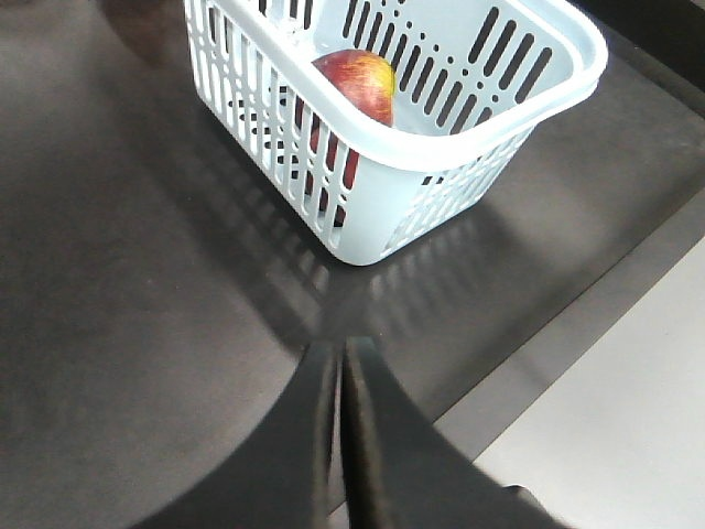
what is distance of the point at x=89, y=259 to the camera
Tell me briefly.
Roughly 14.0 in.
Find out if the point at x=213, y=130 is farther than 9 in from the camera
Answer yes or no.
yes
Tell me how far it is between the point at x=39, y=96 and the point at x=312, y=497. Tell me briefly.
The distance is about 18.1 in.
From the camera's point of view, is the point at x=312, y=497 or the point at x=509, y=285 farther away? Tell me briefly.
The point at x=509, y=285 is farther.
